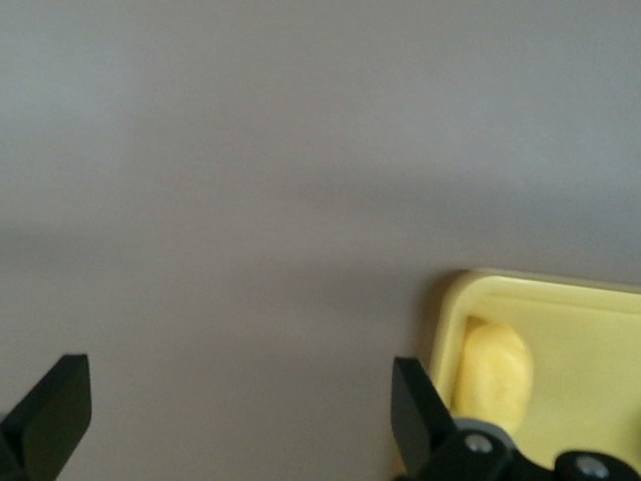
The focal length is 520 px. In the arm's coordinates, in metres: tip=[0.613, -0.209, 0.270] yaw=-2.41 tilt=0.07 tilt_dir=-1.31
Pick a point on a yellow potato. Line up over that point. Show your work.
Yellow potato: at (492, 391)
Going straight down, the gripper lands at: (252, 262)
Offset right in the image ≈ 0.199 m
Offset up in the image ≈ -0.113 m
Image right, in the arm's axes = (cos(yaw), sin(yaw)) = (cos(-2.41), sin(-2.41)) = (-0.744, -0.668)
Image up, in the arm's axes = (-sin(yaw), cos(yaw)) = (0.668, -0.744)
Move = offset right × image right + offset up × image up = 0.199 × (-0.744, -0.668) + (-0.113) × (0.668, -0.744) = (-0.224, -0.049) m
New position = tip + move = (0.613, -0.209) + (-0.224, -0.049) = (0.389, -0.258) m
Distance to move = √((-0.224)² + (-0.049)²) = 0.229 m
Lined up already (within 0.02 m)? 0.229 ≥ 0.02, so no
